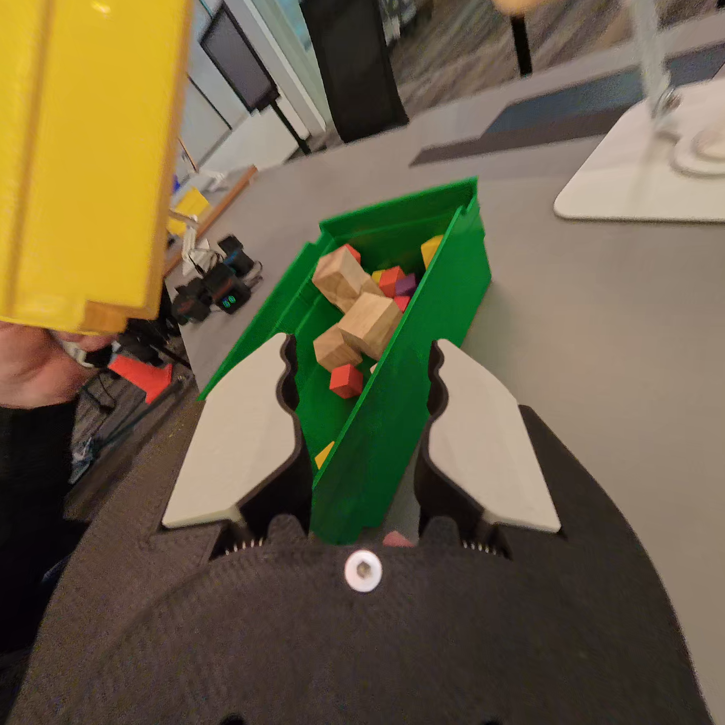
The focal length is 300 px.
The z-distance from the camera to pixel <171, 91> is 16.2 centimeters.
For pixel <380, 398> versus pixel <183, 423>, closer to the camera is pixel <183, 423>.
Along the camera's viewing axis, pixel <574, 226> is 29.1 centimeters out.
